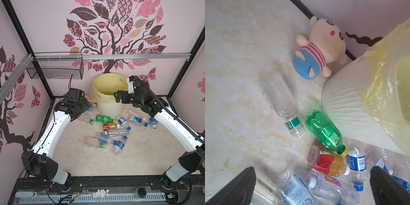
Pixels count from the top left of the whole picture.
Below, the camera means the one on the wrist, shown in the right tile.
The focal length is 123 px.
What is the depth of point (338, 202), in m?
0.35
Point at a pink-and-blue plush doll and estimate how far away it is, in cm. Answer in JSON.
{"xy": [316, 49], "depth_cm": 33.0}
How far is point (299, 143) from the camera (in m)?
0.36
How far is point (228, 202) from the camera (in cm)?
6.8
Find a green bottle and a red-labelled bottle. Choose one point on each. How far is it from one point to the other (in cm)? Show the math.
Green bottle: pixel (325, 131), depth ≈ 33.6 cm
Red-labelled bottle: pixel (326, 164), depth ≈ 32.7 cm
Difference in the image plane ≈ 8.1 cm
Depth difference = 33.6 − 32.7 = 0.9 cm
Total distance = √(difference in the image plane² + depth difference²) = √(8.1² + 0.9²) = 8.1 cm
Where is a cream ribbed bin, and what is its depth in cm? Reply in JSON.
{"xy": [343, 106], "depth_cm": 29.7}
